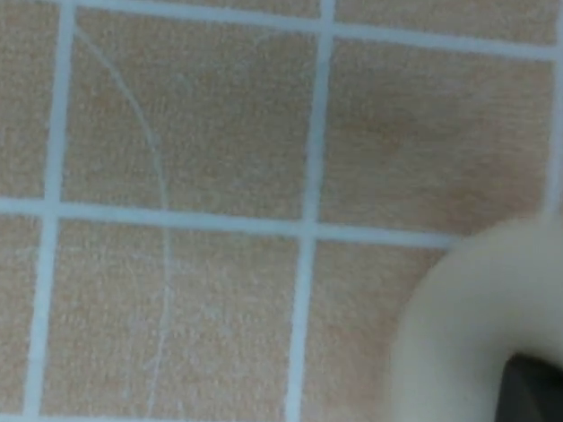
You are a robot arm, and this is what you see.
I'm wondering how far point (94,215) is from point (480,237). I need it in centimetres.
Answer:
7.3
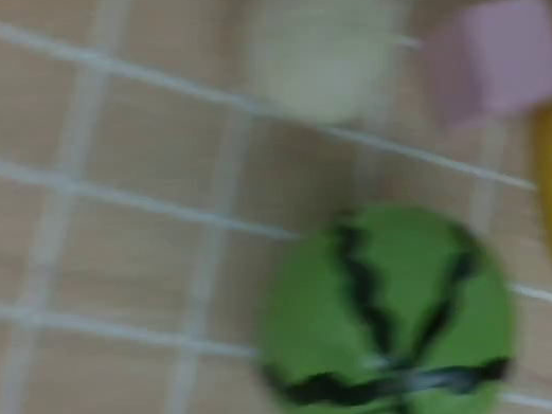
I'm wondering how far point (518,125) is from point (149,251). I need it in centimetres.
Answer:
14.7
